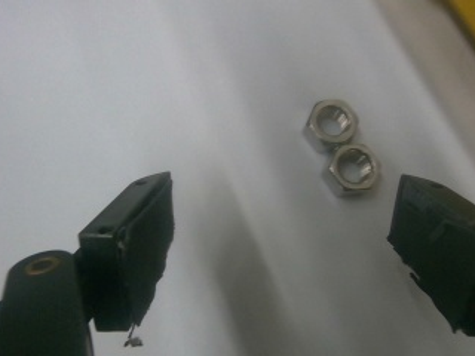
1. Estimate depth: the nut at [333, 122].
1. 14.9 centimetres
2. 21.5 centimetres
1.
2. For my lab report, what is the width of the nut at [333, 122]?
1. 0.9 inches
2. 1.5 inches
1.
